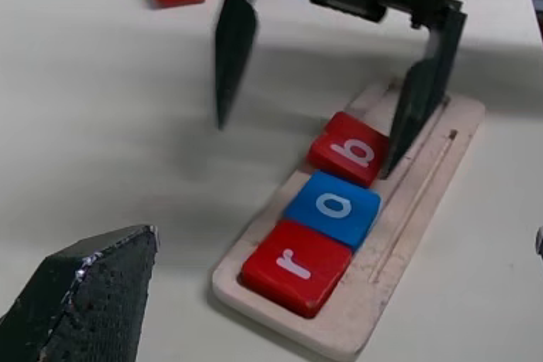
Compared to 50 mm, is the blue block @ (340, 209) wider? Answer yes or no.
no
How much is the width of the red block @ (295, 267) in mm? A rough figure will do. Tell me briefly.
About 32 mm, judging by the image.
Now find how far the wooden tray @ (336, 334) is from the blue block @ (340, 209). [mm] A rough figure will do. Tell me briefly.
Approximately 54 mm.
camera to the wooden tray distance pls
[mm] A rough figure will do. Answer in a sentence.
That's 193 mm.
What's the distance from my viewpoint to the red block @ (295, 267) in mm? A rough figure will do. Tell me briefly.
Estimated at 204 mm.
